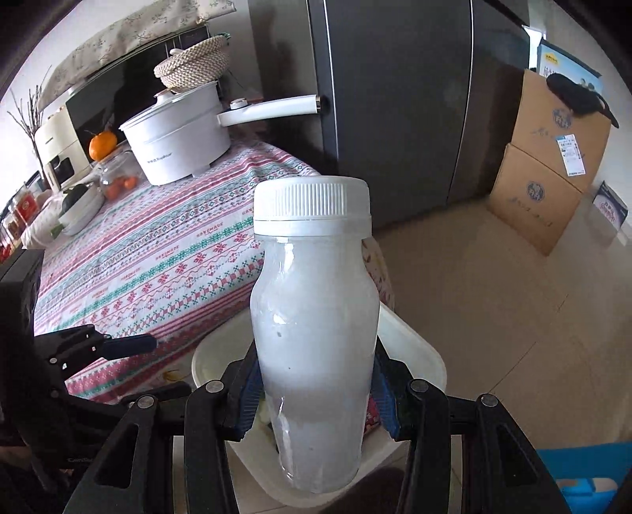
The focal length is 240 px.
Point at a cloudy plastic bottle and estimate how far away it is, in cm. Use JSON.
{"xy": [316, 340], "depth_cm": 8.1}
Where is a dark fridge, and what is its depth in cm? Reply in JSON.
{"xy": [395, 99], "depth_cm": 38.6}
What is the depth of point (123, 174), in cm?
43.4
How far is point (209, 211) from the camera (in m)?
0.337
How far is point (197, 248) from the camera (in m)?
0.287
